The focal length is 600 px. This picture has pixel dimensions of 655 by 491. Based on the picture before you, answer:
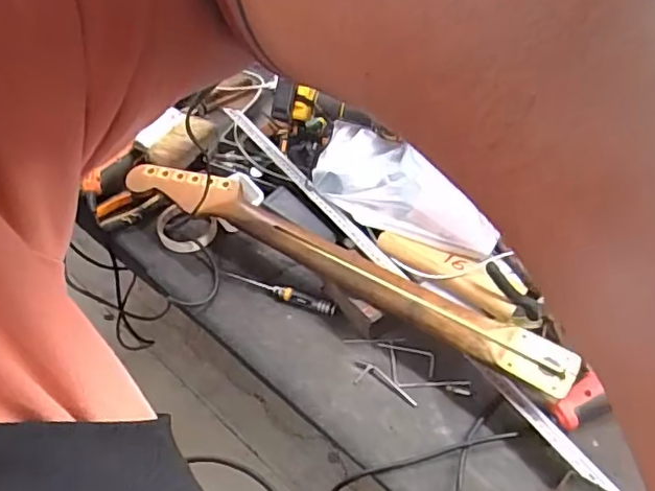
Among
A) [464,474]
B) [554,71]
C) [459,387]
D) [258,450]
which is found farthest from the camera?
[258,450]

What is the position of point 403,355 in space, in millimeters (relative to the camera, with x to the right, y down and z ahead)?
(98, 141, 769)

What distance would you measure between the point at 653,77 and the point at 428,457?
47.7cm

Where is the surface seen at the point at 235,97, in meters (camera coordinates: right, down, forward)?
(-0.165, -0.265, 1.074)

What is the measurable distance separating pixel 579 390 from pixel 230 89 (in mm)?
730

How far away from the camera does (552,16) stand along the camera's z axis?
30.7cm

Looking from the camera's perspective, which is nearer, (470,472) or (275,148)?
(470,472)

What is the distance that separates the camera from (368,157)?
0.877 m

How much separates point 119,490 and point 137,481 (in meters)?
0.013

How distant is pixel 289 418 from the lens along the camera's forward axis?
1.458m

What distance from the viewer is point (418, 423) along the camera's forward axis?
2.357 feet

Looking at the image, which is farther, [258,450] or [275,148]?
[258,450]

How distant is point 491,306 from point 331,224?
0.241 metres

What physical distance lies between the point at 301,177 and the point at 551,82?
1.794ft

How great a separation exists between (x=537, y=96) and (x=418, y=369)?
1.489ft

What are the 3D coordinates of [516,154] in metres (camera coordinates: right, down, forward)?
(0.138, -0.067, 0.439)

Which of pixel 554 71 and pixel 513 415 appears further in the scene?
pixel 513 415

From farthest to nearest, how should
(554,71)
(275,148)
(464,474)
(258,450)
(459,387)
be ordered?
(258,450) > (275,148) > (459,387) > (464,474) > (554,71)

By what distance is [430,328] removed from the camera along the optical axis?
0.716m

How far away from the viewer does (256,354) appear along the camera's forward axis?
2.574 feet

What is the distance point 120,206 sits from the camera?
905 mm

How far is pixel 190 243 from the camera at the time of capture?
0.872 m

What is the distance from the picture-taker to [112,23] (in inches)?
7.53
